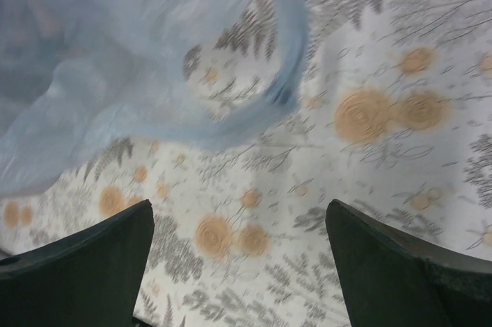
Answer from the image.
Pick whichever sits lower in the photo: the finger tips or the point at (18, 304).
The point at (18, 304)
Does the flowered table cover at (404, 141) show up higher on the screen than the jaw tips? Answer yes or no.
Yes
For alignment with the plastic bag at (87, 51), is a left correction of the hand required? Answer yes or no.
Yes
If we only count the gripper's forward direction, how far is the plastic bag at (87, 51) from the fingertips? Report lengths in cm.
26.1 centimeters
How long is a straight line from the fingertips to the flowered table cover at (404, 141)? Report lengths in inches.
5.9 inches
